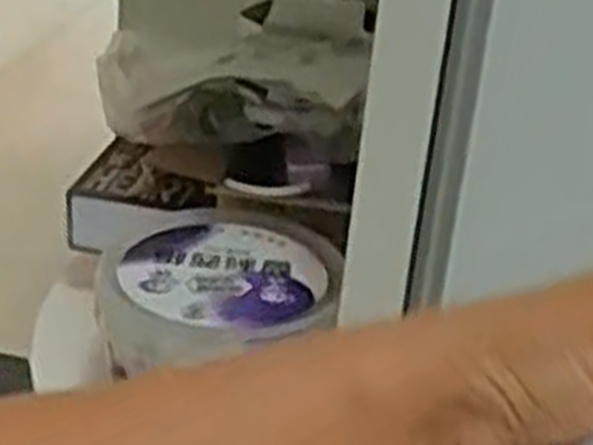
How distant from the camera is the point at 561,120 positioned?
68.5cm

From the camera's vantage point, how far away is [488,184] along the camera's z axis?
696mm

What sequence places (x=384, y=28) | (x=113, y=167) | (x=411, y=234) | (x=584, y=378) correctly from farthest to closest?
(x=113, y=167) → (x=411, y=234) → (x=384, y=28) → (x=584, y=378)

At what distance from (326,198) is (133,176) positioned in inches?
7.10

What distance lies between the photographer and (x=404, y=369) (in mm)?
350

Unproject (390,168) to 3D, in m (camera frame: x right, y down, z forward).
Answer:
(0.053, -0.030, 0.680)

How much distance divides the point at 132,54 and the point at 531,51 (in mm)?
450

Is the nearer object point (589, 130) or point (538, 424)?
point (538, 424)

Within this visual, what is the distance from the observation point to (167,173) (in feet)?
3.236

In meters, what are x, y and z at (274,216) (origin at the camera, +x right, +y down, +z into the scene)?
(-0.017, -0.005, 0.923)

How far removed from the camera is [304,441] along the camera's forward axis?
0.344 metres

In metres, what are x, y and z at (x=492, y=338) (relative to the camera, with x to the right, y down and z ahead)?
(0.057, 0.034, 0.351)

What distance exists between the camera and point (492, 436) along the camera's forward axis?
1.128 ft

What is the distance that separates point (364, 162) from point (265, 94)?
0.312 m

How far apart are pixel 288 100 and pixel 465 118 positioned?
31.5cm

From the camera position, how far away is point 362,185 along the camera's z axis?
68.1 centimetres

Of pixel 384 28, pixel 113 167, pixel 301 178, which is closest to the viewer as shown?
pixel 384 28

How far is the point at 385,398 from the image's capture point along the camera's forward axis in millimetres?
348

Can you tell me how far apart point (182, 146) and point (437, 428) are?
647 millimetres

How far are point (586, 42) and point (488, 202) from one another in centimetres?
10.7

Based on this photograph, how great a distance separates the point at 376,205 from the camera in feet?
2.263

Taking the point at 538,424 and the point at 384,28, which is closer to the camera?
the point at 538,424

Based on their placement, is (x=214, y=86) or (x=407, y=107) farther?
(x=214, y=86)
